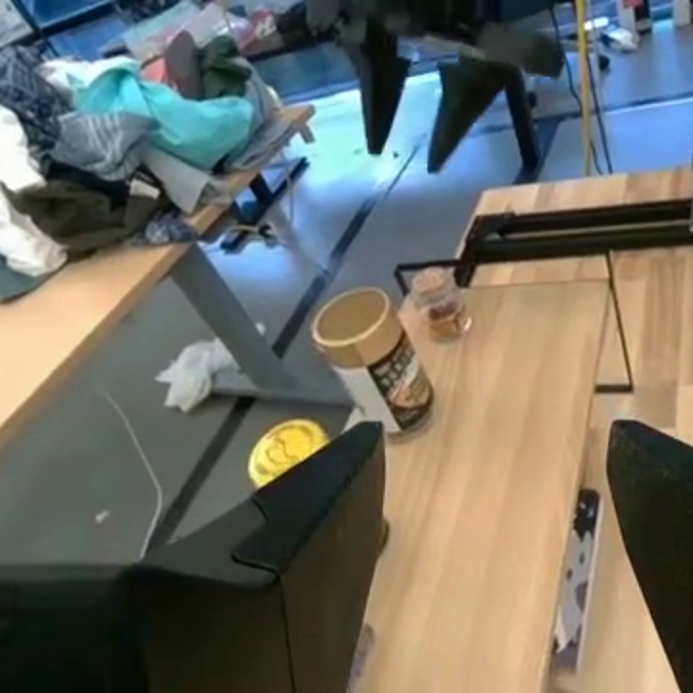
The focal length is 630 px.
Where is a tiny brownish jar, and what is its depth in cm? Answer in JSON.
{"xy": [437, 297], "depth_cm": 51.6}
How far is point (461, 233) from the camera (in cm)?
221.8
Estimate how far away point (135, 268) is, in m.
1.08
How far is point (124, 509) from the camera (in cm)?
175.3
